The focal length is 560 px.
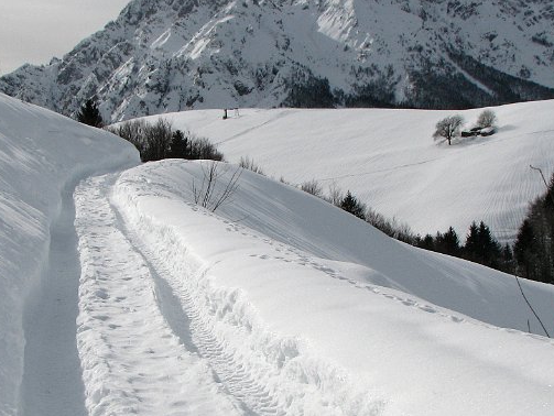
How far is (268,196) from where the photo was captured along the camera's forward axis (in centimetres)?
2672

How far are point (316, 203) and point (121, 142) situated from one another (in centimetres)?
1471

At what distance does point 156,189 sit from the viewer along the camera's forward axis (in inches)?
759

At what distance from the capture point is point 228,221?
48.9 feet

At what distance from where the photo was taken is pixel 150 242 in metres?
12.2

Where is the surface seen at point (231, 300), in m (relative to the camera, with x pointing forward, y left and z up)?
(7.67, 0.61, -1.26)

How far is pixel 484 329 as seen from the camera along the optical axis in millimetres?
5773

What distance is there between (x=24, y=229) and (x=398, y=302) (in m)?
7.38

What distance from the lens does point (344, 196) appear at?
71842 millimetres

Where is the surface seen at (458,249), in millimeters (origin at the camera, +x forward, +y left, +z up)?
(57488, -18652, -4245)

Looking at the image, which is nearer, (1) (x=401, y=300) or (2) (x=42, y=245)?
(1) (x=401, y=300)

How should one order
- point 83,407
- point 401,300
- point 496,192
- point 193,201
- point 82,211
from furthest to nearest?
point 496,192 → point 193,201 → point 82,211 → point 401,300 → point 83,407

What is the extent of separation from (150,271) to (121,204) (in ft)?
27.3

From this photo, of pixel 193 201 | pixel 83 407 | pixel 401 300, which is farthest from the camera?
pixel 193 201

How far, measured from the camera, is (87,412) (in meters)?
5.03

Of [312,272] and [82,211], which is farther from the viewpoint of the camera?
[82,211]

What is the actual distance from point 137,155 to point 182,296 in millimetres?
27226

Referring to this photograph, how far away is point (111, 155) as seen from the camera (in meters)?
31.2

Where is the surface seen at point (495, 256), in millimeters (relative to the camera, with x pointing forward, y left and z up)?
(57780, -22524, -5069)

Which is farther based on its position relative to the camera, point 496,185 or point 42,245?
point 496,185

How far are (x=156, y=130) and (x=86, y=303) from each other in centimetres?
5159

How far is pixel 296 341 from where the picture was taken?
235 inches

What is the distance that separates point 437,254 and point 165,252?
17.6 metres
